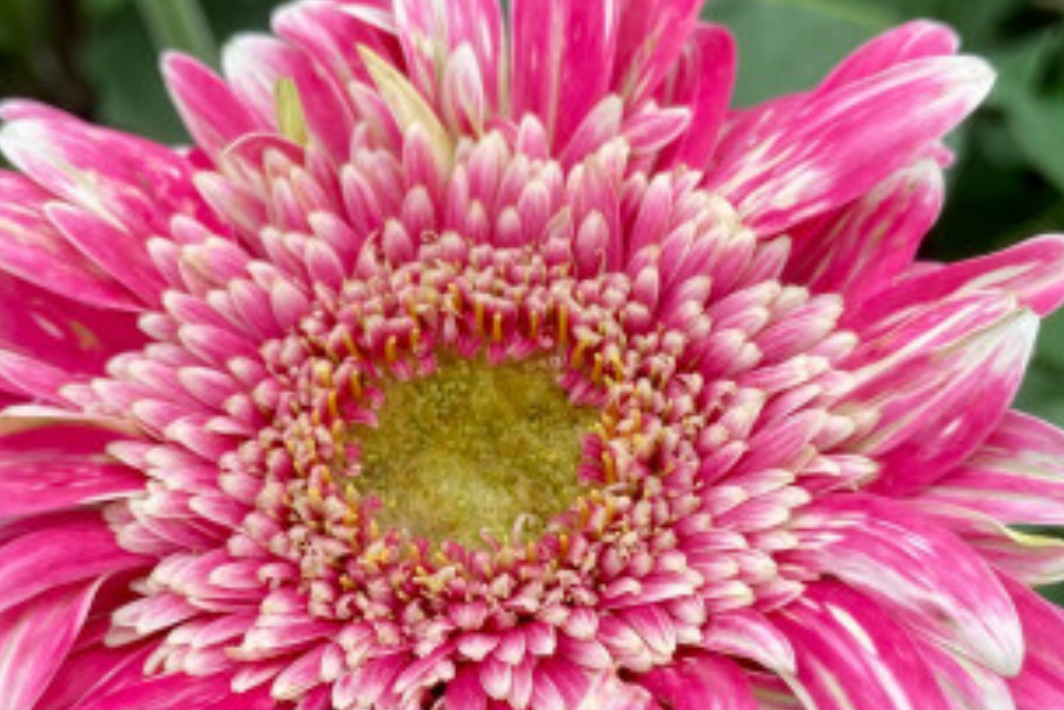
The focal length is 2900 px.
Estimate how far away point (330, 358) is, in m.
0.231
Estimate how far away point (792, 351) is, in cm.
21.6
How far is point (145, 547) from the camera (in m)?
0.219
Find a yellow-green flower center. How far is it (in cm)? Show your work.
Location: (474, 452)
Opposite edges: (362, 473), (589, 428)
Apparent size = √((589 − 362)² + (473 − 428)²) = 231 px
Actual size ≈ 1.9 cm
Distance = focal length × actual size / apparent size = 2900 × 1.9 / 231 = 23.9 cm
